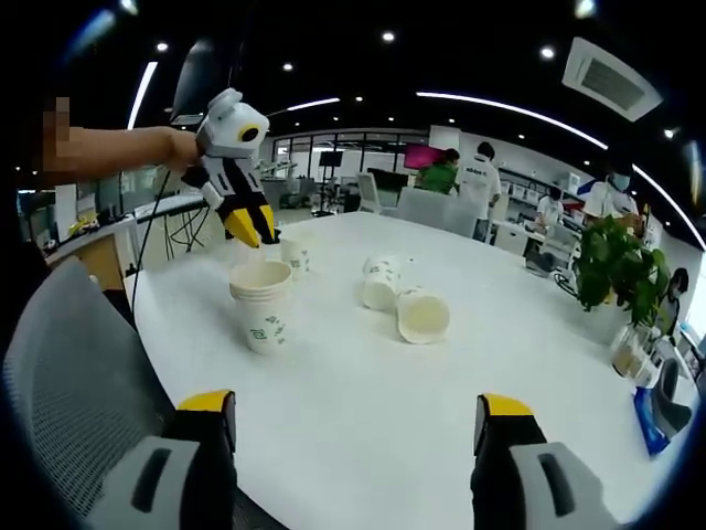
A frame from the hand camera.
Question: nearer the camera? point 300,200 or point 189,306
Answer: point 189,306

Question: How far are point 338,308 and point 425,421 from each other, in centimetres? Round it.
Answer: 23 cm

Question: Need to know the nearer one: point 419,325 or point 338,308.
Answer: point 419,325

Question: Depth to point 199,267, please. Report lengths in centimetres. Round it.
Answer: 46 cm

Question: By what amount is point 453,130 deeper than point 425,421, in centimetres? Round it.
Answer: 361 cm

